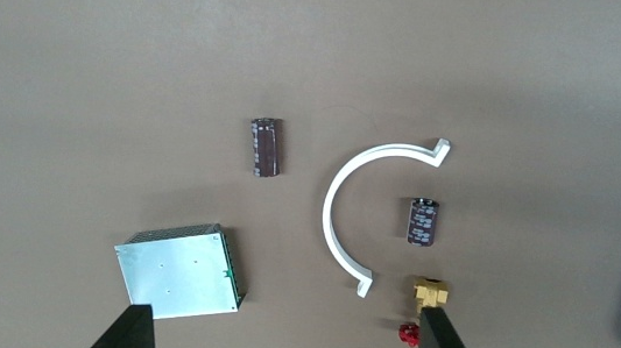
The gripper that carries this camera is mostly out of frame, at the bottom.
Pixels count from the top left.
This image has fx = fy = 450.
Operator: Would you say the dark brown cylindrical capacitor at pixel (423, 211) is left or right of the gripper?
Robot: right
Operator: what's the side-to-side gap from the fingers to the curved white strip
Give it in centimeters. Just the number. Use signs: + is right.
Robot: 13.5
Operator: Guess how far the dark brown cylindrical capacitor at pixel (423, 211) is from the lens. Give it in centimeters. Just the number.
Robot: 48.0
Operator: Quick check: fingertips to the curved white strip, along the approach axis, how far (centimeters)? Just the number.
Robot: 31.6
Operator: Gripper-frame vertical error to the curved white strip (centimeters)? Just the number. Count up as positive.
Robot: 3.9
